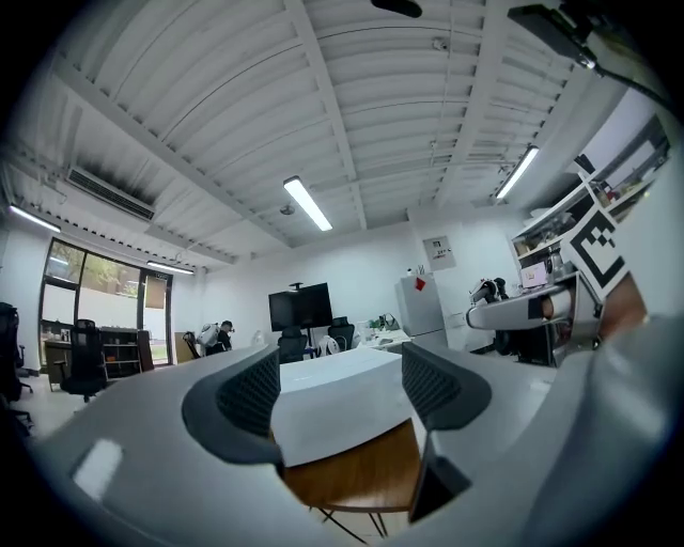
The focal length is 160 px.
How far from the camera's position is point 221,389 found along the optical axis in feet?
0.13

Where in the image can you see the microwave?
[336, 410]
